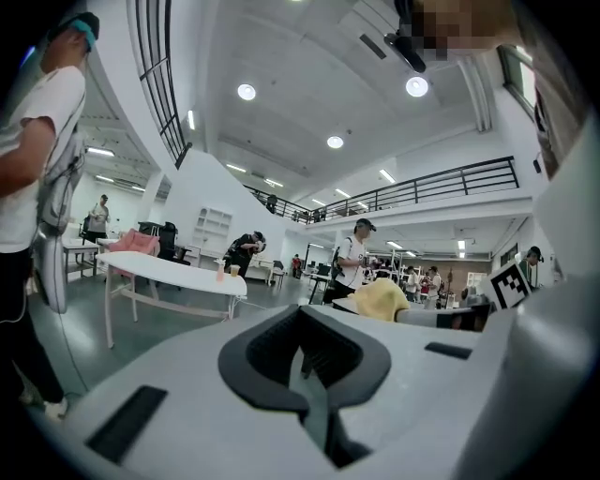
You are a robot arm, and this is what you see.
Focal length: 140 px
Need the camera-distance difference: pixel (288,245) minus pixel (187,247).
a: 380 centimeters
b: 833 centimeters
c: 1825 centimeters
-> a
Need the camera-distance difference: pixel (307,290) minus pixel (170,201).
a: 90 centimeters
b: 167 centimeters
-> b
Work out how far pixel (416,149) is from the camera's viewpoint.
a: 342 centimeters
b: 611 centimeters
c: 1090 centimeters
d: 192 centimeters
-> a
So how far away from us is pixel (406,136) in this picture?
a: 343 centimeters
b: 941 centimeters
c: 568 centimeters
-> a
